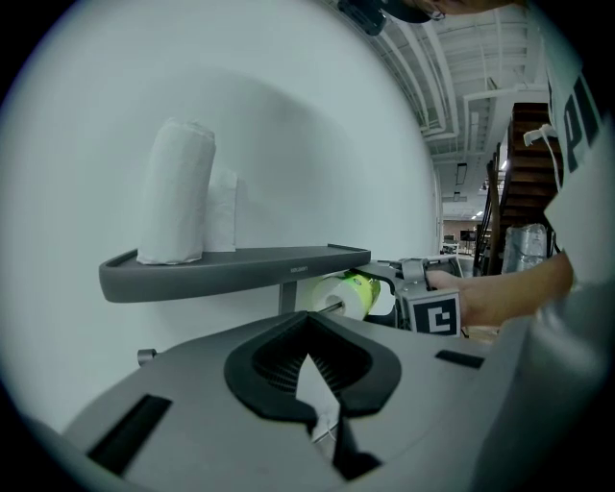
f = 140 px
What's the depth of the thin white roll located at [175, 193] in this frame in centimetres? 7.5
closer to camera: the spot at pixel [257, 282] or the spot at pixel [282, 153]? spot at pixel [257, 282]
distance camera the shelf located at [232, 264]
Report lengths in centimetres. 8.9
